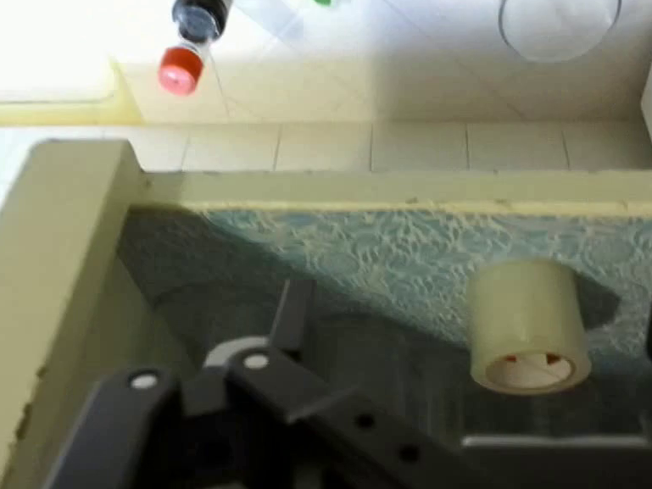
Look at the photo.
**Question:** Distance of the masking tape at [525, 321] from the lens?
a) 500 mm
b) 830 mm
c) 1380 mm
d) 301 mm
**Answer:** d

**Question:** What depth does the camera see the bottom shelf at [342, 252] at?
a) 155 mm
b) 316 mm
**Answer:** b

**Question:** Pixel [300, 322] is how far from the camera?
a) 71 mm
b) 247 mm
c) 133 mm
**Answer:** c

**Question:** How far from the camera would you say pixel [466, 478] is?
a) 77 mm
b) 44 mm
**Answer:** a

